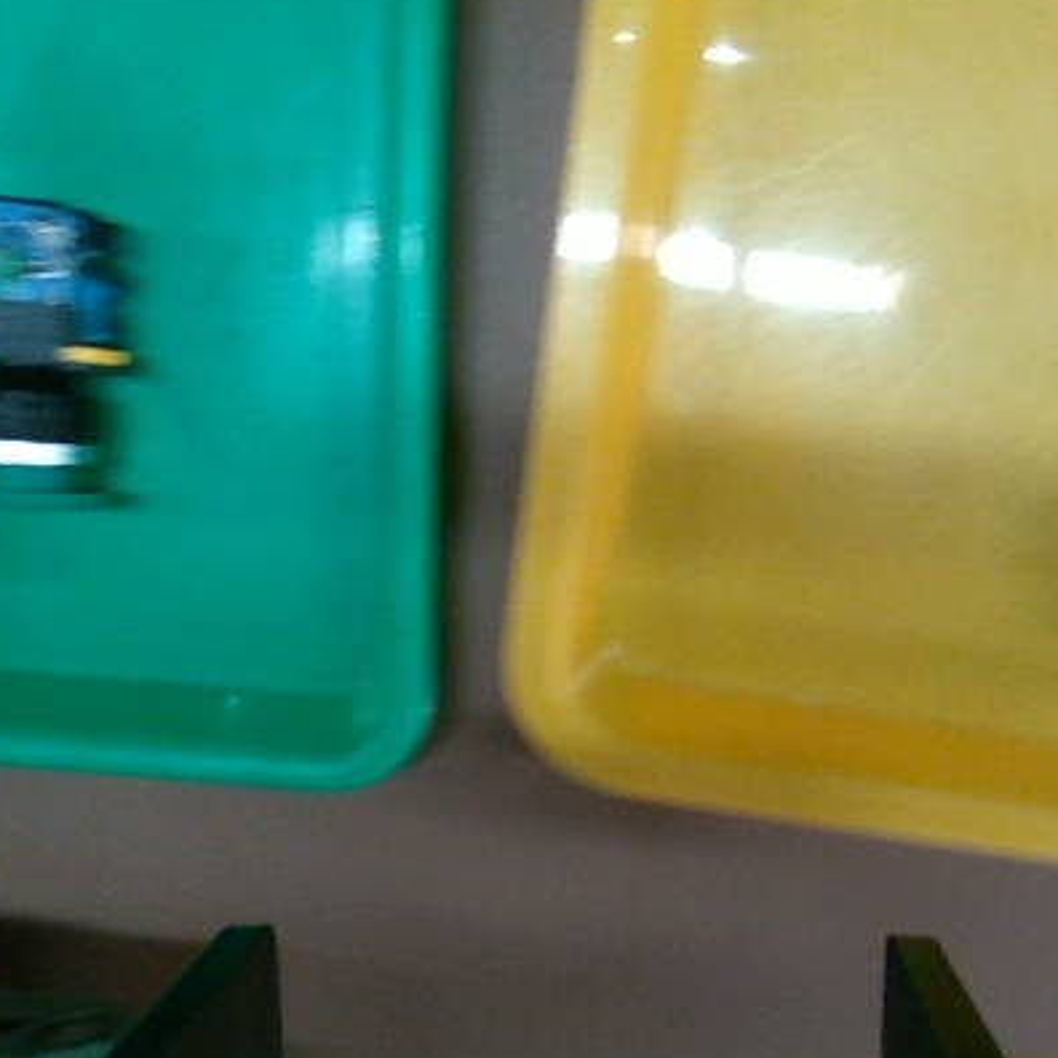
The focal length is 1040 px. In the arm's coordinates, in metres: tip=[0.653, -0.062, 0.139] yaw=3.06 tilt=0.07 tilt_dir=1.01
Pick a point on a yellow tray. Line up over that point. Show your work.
Yellow tray: pixel (968, 247)
Going straight down, the gripper lands at: (629, 724)
Error right in the image: about 0.090 m
Error up in the image: about 0.126 m
Image right, in the arm's axes = (cos(yaw), sin(yaw)) = (cos(3.06), sin(3.06)) = (-0.997, 0.082)
Image up, in the arm's axes = (-sin(yaw), cos(yaw)) = (-0.082, -0.997)
Move = error right * image right + error up * image up = 0.090 * (-0.997, 0.082) + 0.126 * (-0.082, -0.997) = (-0.100, -0.118) m
Target = tip + move = (0.653, -0.062) + (-0.100, -0.118) = (0.553, -0.180) m
Distance to move = sqrt((-0.100)^2 + (-0.118)^2) = 0.155 m
Lined up to begin with (within 0.02 m)? 0.155 >= 0.02, so no
